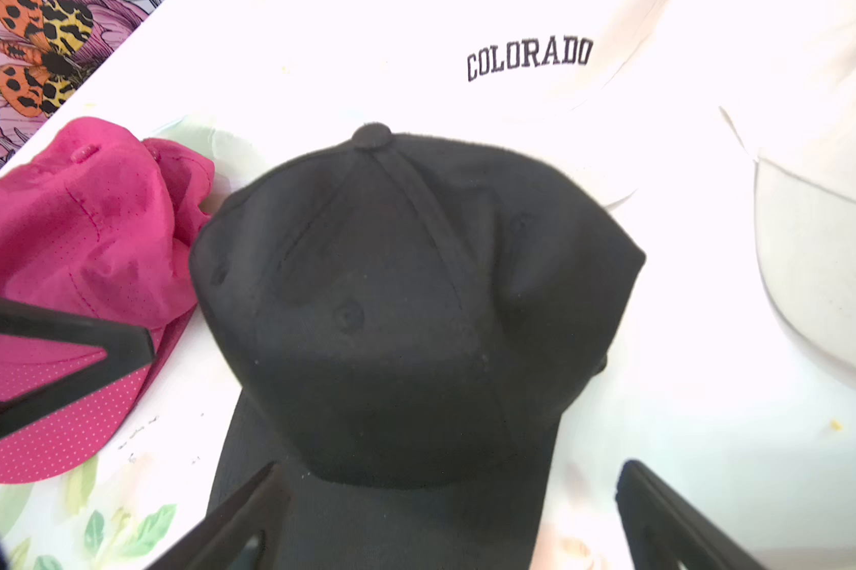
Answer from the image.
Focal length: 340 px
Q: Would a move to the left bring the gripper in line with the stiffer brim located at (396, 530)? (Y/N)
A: Y.
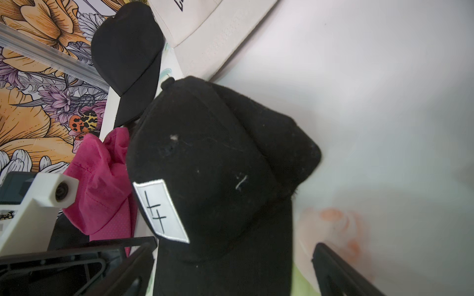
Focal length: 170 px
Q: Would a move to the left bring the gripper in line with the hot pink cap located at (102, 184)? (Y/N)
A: Y.
